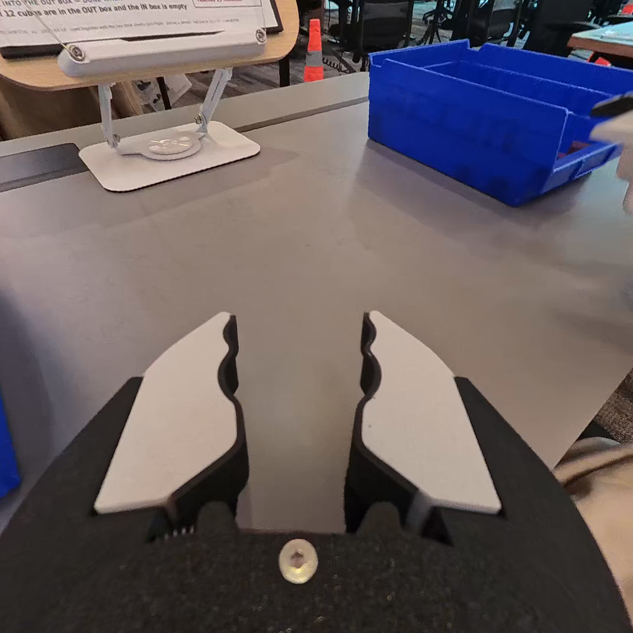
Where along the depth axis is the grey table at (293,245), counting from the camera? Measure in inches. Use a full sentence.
The scene depth at the grey table at (293,245) is 13.2 inches.
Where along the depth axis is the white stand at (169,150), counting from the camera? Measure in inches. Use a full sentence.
The scene depth at the white stand at (169,150) is 18.0 inches.
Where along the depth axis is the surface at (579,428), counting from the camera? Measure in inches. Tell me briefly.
The scene depth at the surface at (579,428) is 8.2 inches.
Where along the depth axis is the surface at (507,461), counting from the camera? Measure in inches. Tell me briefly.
The scene depth at the surface at (507,461) is 2.7 inches.
